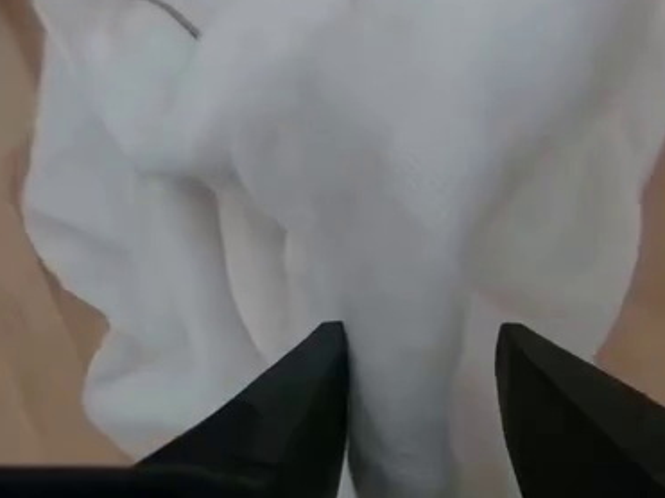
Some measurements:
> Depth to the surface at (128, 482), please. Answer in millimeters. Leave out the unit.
36
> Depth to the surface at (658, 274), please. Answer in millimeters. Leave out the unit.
198
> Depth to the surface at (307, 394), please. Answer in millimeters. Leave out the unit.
75
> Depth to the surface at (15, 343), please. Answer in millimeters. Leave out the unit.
325
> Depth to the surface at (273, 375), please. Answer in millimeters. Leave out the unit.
81
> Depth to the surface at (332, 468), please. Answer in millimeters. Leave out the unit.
86
